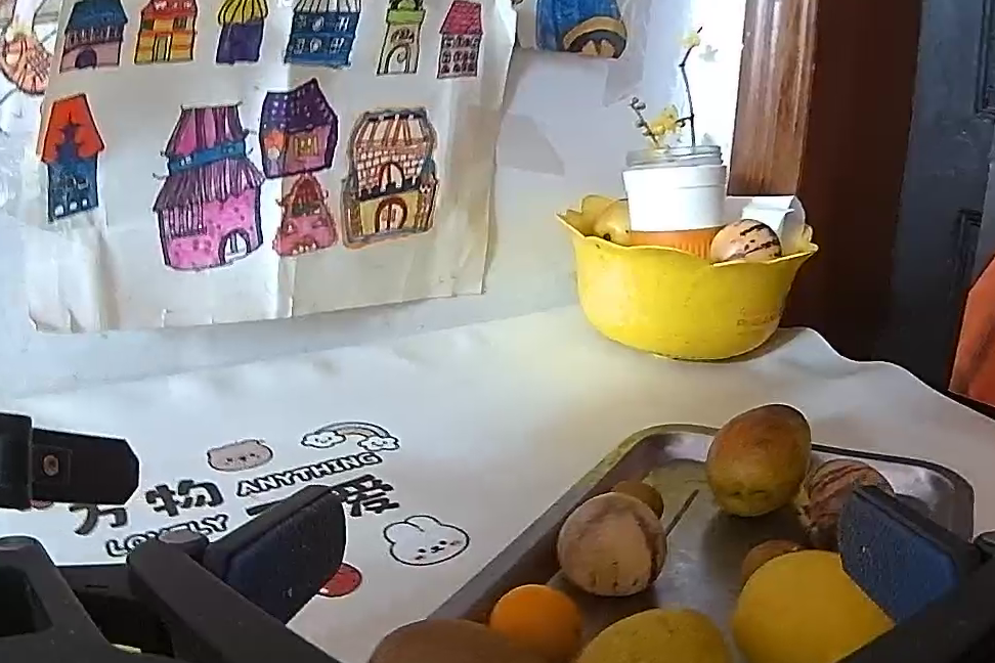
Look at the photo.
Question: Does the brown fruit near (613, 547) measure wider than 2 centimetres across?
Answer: Yes.

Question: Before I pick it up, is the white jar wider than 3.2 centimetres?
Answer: Yes.

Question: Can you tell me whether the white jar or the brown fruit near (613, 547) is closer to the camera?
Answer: The brown fruit.

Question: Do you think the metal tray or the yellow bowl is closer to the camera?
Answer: The metal tray.

